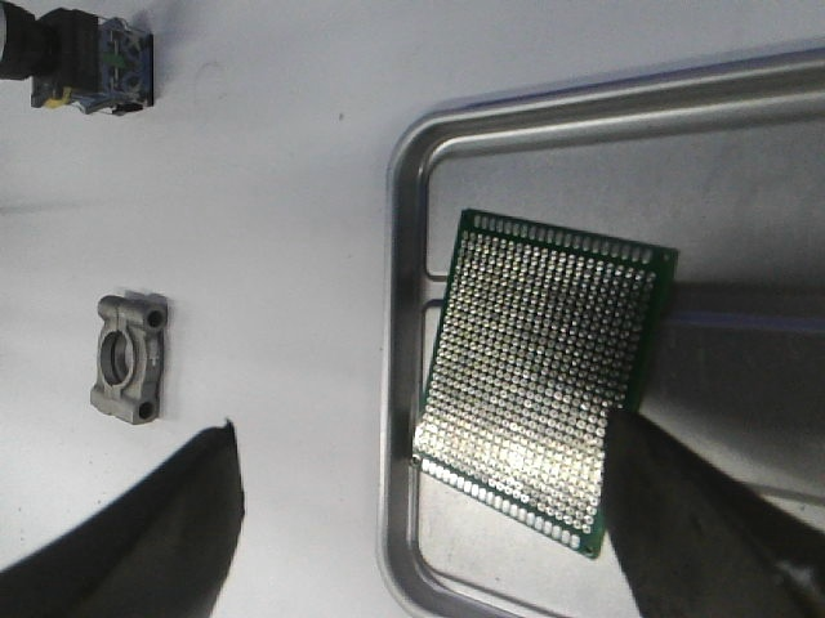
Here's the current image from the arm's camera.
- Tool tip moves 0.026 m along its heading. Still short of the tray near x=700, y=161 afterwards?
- Yep.
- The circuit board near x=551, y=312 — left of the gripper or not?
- Nope.
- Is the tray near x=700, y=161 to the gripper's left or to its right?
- Right, judging by the image.
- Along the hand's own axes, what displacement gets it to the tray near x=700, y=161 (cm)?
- Move 6.4 cm right, 4.8 cm up and 5.2 cm forward.
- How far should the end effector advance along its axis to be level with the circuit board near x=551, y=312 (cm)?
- I'd say 5.8 cm.
